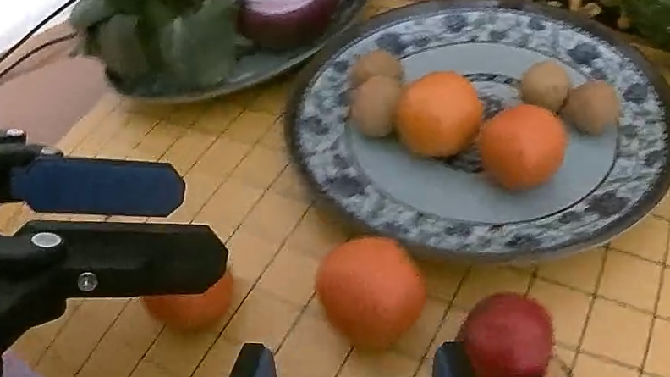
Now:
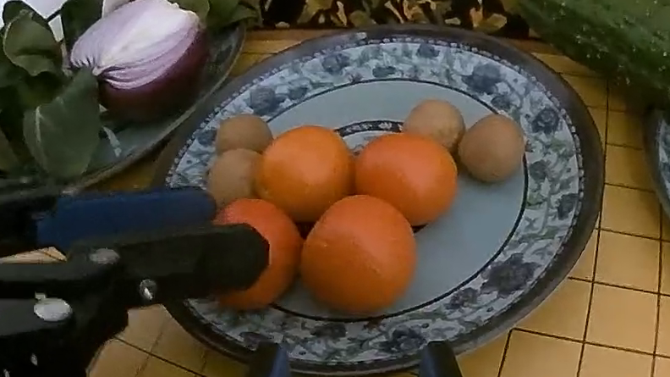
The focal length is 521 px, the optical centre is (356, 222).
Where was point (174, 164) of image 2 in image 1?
[309, 86]
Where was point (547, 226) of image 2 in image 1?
[637, 172]
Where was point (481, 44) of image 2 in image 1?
[584, 25]
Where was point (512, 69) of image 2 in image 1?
[609, 49]
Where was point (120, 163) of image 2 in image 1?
[255, 79]
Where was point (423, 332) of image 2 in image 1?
[539, 238]
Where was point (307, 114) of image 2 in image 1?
[432, 61]
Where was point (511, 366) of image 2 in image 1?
[608, 274]
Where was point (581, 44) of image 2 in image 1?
out of view
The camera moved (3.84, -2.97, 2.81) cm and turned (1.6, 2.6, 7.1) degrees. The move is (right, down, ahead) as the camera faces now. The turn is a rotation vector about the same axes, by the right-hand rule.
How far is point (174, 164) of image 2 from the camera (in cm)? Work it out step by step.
In image 1: (309, 86)
Lens distortion: too large to triangulate
Estimated depth ≈ 21.3 cm
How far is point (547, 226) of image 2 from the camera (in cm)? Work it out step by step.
In image 1: (637, 172)
Lens distortion: too large to triangulate
Estimated depth ≈ 16.2 cm
